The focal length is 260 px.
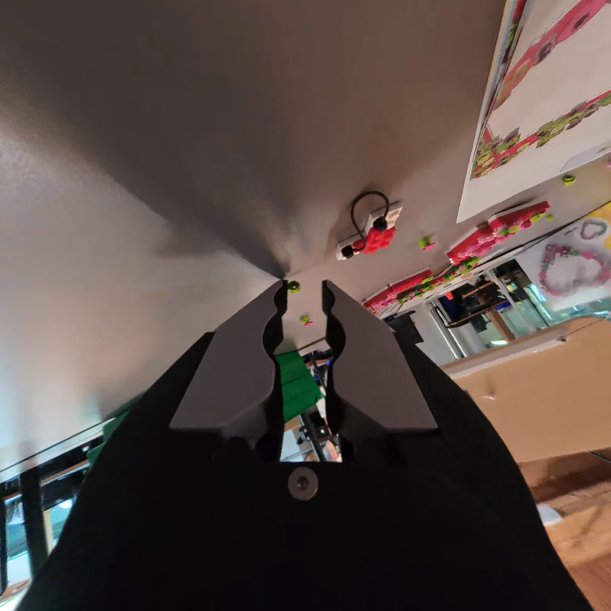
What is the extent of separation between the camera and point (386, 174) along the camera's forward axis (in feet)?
0.327

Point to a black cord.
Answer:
[380,224]

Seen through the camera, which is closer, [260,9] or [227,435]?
[260,9]

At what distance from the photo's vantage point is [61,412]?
22.0 cm

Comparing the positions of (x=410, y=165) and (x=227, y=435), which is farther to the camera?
(x=410, y=165)

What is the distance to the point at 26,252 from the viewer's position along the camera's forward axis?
0.220ft

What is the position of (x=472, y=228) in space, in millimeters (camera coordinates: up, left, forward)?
(67, -145, 223)

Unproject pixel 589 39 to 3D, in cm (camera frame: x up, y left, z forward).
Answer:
(8.0, -8.6, 7.8)

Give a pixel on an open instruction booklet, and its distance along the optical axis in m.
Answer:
[529,109], 0.098 m

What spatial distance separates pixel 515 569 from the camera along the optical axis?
1.57 inches

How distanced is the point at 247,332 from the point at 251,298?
2.70 inches

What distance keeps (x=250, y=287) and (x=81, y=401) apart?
0.643 ft

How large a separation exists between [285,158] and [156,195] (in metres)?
0.036

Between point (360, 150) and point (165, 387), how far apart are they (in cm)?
9.5

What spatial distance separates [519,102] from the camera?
9.2 centimetres

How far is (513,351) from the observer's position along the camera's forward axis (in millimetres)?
455

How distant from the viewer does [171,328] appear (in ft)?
0.504

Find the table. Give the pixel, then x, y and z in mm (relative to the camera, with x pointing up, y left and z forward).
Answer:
(165, 165), at (33, 33, 61)

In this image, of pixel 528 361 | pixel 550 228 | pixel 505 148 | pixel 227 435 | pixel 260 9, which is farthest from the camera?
pixel 528 361

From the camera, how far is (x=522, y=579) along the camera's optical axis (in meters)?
0.039
